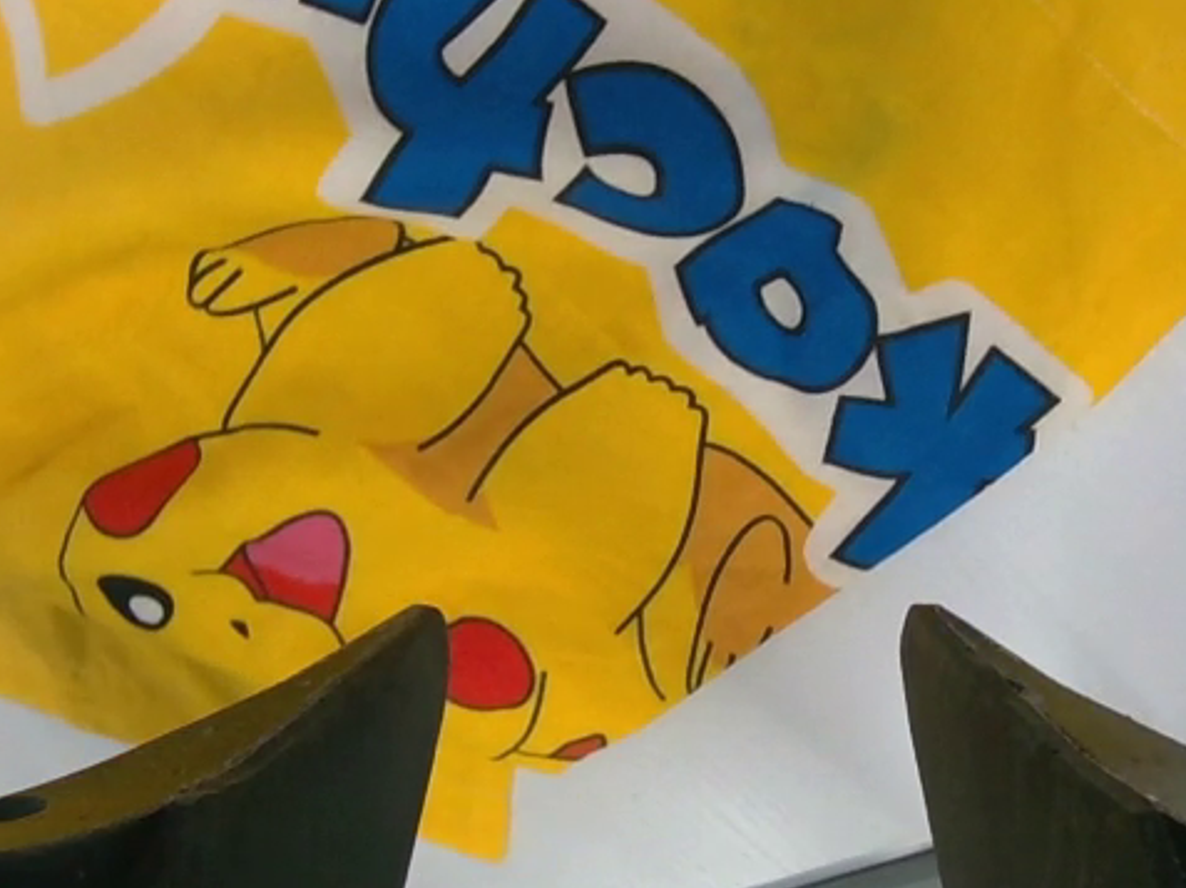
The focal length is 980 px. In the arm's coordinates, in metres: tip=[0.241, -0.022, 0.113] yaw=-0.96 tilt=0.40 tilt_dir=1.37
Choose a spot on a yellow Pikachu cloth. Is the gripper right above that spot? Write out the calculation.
Yellow Pikachu cloth: pixel (565, 264)
Spot straight below the gripper: (794, 347)
Gap right in the picture ≈ -0.056 m
Gap up in the picture ≈ 0.015 m
Picture right, in the arm's axes = (cos(yaw), sin(yaw)) = (cos(-0.96), sin(-0.96)) = (0.574, -0.819)
Picture up, in the arm's axes = (-sin(yaw), cos(yaw)) = (0.819, 0.574)
Move = gap right · picture right + gap up · picture up = -0.056 · (0.574, -0.819) + 0.015 · (0.819, 0.574) = (-0.020, 0.054) m
New position = tip + move = (0.241, -0.022) + (-0.020, 0.054) = (0.221, 0.032) m
Distance to move = √((-0.020)² + 0.054²) = 0.058 m
Lined up (within 0.02 m)? 0.058 ≥ 0.02, so no
